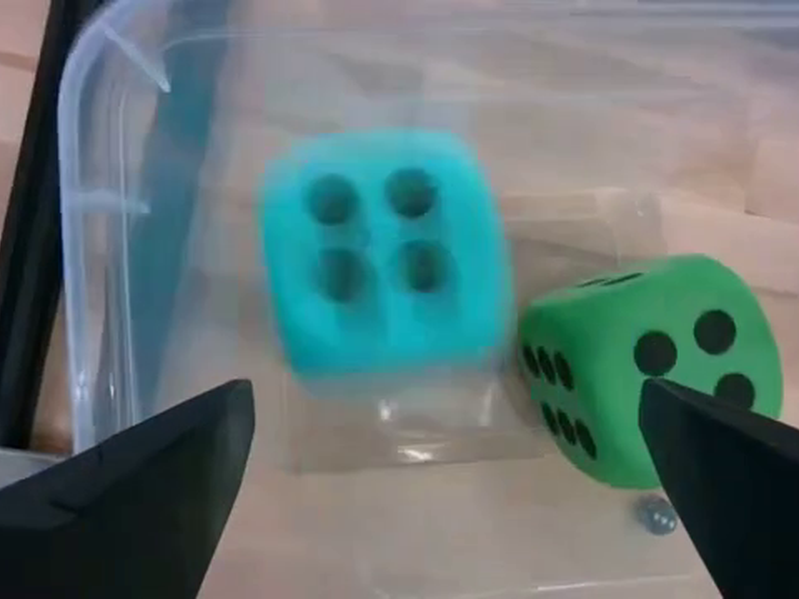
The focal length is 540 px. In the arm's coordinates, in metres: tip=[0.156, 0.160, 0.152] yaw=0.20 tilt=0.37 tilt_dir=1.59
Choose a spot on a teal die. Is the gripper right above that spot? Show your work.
Teal die: pixel (383, 250)
Where the gripper would land: (417, 362)
Gap right in the picture ~ -0.012 m
Gap up in the picture ~ 0.039 m
Picture right, in the arm's axes = (cos(yaw), sin(yaw)) = (cos(0.20), sin(0.20)) = (0.980, 0.199)
Picture up, in the arm's axes = (-sin(yaw), cos(yaw)) = (-0.199, 0.980)
Move = gap right * picture right + gap up * picture up = -0.012 * (0.980, 0.199) + 0.039 * (-0.199, 0.980) = (-0.020, 0.036) m
Target = tip + move = (0.156, 0.160) + (-0.020, 0.036) = (0.136, 0.196) m
Length of the move = sqrt((-0.020)**2 + 0.036**2) = 0.041 m
Lined up (within 0.02 m)? 0.041 >= 0.02, so no
